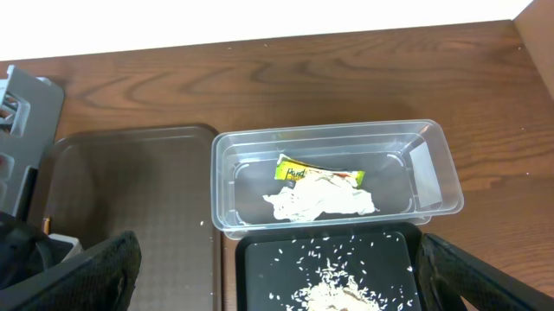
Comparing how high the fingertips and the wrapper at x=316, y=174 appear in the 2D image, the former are lower.
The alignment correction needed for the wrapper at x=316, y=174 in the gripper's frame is 63 mm to the right and 140 mm down.
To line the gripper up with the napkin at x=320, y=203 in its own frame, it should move 68 mm to the right and 175 mm down.
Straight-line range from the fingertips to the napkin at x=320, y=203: 343 mm.
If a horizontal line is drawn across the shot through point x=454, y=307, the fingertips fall above it.
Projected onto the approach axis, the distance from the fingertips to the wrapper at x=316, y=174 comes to 317 mm.
